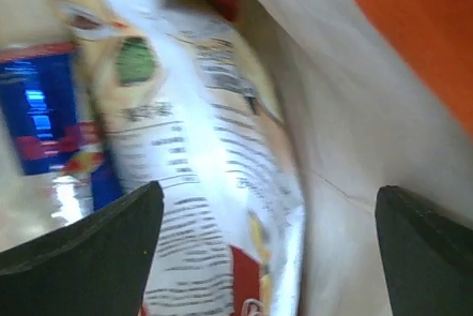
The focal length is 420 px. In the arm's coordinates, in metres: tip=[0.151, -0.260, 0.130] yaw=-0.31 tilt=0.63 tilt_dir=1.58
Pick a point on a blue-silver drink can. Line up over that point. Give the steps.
Blue-silver drink can: at (35, 111)
Where the gripper would land: (296, 161)
Gap right in the picture ≈ -0.151 m
Gap up in the picture ≈ 0.013 m
Picture right, in the arm's axes = (cos(yaw), sin(yaw)) = (cos(-0.31), sin(-0.31)) = (0.952, -0.305)
Picture up, in the arm's axes = (-sin(yaw), cos(yaw)) = (0.305, 0.952)
Move = gap right × picture right + gap up × picture up = -0.151 × (0.952, -0.305) + 0.013 × (0.305, 0.952) = (-0.140, 0.058) m
Goal = tip + move = (0.151, -0.260) + (-0.140, 0.058) = (0.011, -0.202) m
Distance to move = √((-0.140)² + 0.058²) = 0.152 m
Lined up before moving (within 0.02 m)? 0.152 ≥ 0.02, so no
